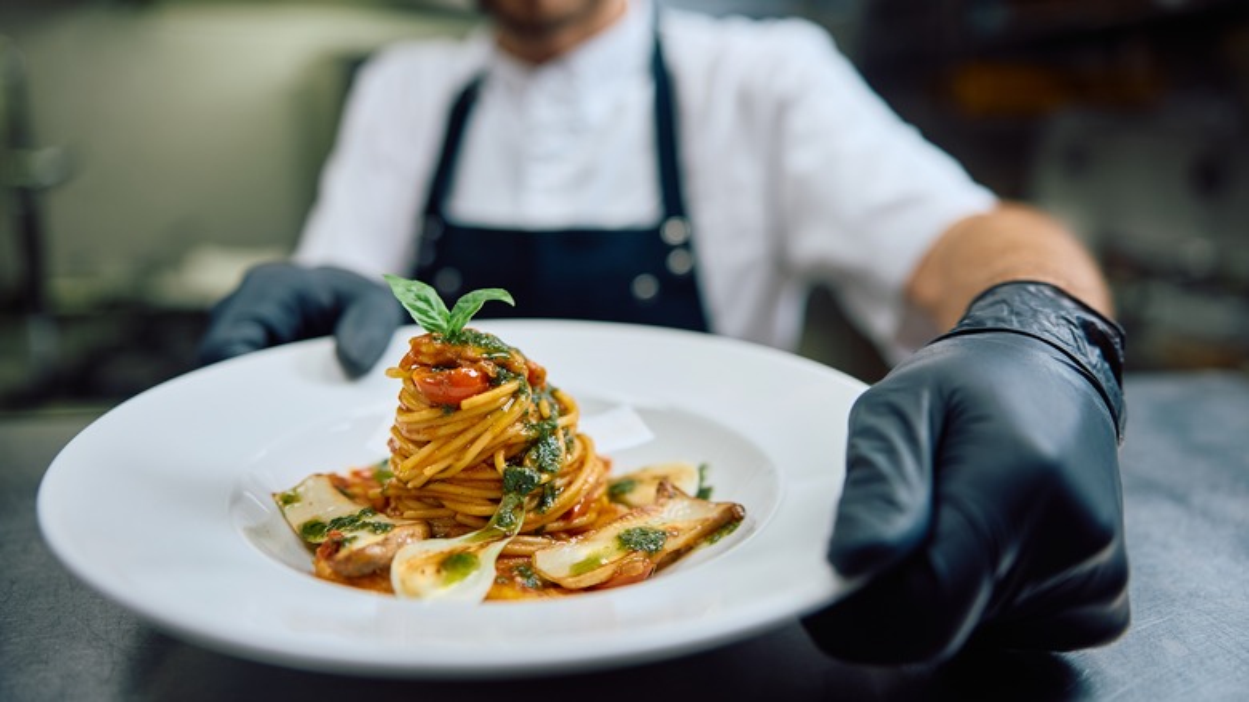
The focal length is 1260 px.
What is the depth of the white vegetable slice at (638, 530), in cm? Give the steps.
Edge pixels: (567, 589), (728, 502)
Actual size: about 5.8 cm
Size in the image = sqrt((728 - 567)^2 + (589 - 502)^2) = 183 px
Distance = focal length * actual size / size in the image = 1260 * 5.8 / 183 = 39.9 cm
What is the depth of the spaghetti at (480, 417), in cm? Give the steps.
Edge pixels: (276, 506), (743, 506)
Actual size: about 16.3 cm
Size in the image = 743 - 276 = 467 px
Distance = focal length * actual size / size in the image = 1260 * 16.3 / 467 = 44.0 cm
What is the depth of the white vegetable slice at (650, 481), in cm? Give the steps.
Edge pixels: (609, 493), (701, 475)
Actual size: about 3.5 cm
Size in the image = sqrt((701 - 609)^2 + (493 - 475)^2) = 94 px
Distance = focal length * actual size / size in the image = 1260 * 3.5 / 94 = 46.9 cm
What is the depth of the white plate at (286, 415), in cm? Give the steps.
Edge pixels: (36, 497), (836, 497)
Actual size: about 24.8 cm
Size in the image = 836 - 36 = 800 px
Distance = focal length * actual size / size in the image = 1260 * 24.8 / 800 = 39.1 cm
